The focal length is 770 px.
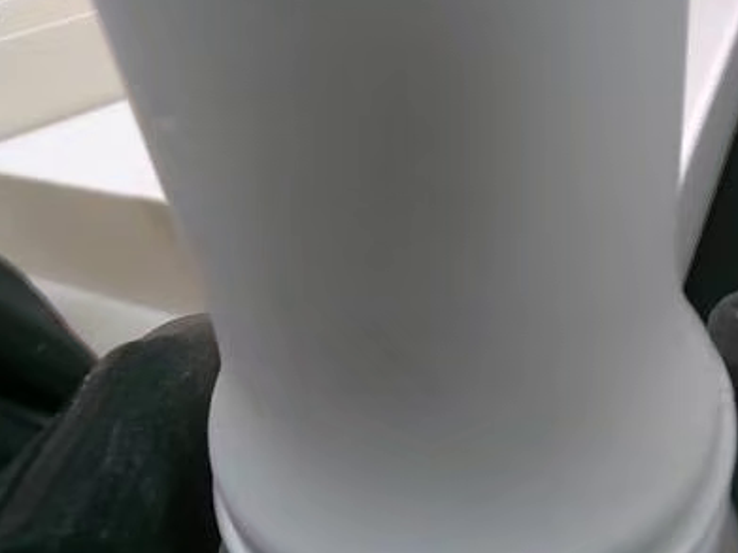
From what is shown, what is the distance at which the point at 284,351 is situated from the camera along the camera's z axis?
0.197 feet

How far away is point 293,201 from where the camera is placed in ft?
0.176

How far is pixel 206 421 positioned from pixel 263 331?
16mm

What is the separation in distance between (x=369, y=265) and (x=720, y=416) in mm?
40

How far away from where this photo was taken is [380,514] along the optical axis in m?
0.060

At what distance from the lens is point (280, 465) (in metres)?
0.064

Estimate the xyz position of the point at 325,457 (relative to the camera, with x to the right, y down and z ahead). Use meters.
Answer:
(-0.003, 0.014, 0.061)

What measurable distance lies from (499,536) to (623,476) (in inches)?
0.45

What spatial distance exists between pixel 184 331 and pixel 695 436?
0.051 meters

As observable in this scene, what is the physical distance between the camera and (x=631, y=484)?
0.198 ft

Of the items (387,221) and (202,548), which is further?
(202,548)

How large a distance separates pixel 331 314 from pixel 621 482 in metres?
0.027

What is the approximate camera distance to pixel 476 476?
0.188 ft

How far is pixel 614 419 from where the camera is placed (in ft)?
0.198

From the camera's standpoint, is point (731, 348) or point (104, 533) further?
point (731, 348)

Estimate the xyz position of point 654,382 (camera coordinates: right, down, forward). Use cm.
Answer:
(2.4, 0.9, 6.4)

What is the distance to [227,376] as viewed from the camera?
7.1cm

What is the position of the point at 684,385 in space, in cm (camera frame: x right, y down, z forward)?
(2.9, 1.0, 6.8)

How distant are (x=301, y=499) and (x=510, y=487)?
1.7 centimetres

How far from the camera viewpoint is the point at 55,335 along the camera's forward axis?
0.145m
